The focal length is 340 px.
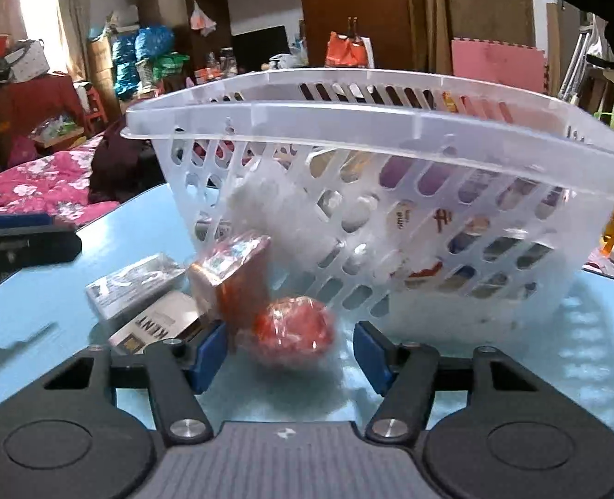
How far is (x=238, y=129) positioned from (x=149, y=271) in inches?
4.78

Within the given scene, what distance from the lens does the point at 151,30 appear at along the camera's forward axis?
2412 mm

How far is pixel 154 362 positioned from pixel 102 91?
381.3 centimetres

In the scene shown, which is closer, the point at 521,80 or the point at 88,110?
the point at 521,80

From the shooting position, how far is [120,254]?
0.275m

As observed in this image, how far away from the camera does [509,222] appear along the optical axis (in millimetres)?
118

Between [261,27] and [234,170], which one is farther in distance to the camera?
[261,27]

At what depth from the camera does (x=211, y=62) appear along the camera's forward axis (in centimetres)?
274.3

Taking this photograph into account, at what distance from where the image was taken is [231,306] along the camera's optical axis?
0.443 feet

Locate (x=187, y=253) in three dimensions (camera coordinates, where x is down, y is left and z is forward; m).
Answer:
(0.004, 0.097, 0.271)

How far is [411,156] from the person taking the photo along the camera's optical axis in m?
0.109

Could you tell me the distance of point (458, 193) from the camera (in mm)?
123

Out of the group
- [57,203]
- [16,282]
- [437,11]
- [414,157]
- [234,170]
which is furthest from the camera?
[437,11]

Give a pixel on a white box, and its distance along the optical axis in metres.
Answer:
[134,283], 0.196 metres

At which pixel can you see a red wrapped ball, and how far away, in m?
(294,329), 0.123 m

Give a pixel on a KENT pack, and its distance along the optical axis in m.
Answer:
[157, 325], 0.180 m

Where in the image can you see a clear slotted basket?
[388, 121]

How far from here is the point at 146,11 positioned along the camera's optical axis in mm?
2607

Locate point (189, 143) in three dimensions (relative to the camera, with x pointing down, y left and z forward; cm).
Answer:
(-5.1, 5.6, 15.4)

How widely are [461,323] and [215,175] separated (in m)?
0.144

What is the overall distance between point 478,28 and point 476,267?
270.0cm

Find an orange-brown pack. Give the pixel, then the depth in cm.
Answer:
(236,278), 13.5 cm
